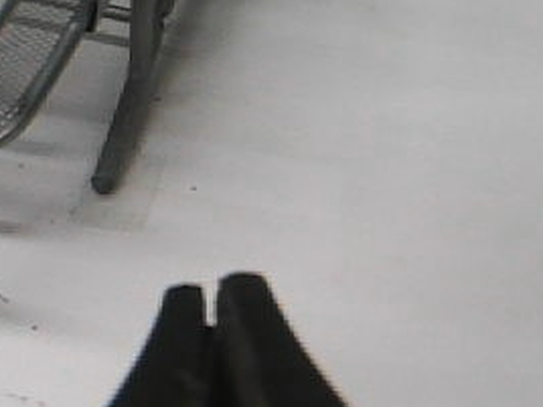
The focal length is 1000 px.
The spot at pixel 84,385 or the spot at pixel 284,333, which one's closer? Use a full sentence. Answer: The spot at pixel 284,333 and the spot at pixel 84,385 differ in depth, and the closer of them is the spot at pixel 284,333.
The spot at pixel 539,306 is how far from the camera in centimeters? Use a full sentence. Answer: The spot at pixel 539,306 appears at a camera distance of 39.3 centimeters.
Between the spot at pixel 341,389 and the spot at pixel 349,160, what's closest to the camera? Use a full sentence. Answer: Comparing the spot at pixel 341,389 and the spot at pixel 349,160, the smaller distance from the camera belongs to the spot at pixel 341,389.
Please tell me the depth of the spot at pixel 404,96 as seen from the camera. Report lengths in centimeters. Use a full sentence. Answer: Seen from the camera, the spot at pixel 404,96 lies at a depth of 45.7 centimeters.
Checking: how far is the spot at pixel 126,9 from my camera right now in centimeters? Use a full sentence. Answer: Judging by eye, the spot at pixel 126,9 is 44.8 centimeters from the camera.
